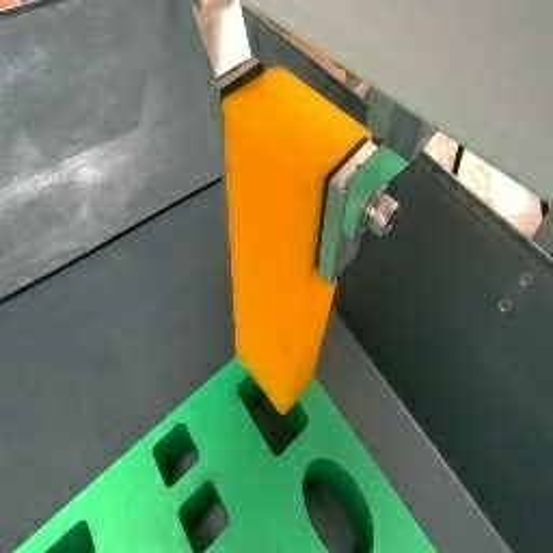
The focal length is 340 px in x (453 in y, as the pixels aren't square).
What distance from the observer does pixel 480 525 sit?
26.8cm

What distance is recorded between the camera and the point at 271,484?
235 mm

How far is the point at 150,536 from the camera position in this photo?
8.64 inches

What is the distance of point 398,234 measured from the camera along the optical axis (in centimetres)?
28.8

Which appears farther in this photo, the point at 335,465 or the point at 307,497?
the point at 307,497

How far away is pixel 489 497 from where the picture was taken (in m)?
0.267

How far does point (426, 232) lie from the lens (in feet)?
0.878

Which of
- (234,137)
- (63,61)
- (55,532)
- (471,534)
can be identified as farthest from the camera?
(63,61)

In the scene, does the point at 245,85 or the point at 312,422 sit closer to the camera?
the point at 245,85

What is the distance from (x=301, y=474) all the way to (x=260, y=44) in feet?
1.049

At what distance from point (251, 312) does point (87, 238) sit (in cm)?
28.8

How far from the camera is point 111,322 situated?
0.354 metres

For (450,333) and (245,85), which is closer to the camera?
(245,85)

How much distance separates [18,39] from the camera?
1.195 feet

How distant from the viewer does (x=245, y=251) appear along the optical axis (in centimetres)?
16.8

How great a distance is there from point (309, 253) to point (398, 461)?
22.1 centimetres

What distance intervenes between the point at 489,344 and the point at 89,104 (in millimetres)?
443

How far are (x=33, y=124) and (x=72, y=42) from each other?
85mm

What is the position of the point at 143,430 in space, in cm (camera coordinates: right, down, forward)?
(-11.4, 10.4, 30.2)

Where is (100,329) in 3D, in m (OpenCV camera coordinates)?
(-0.177, 0.042, 0.350)

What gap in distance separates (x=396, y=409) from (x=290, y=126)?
255 mm

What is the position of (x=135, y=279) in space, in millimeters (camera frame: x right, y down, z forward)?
(-153, 3, 380)

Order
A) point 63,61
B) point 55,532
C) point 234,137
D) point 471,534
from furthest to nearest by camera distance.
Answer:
point 63,61, point 471,534, point 55,532, point 234,137
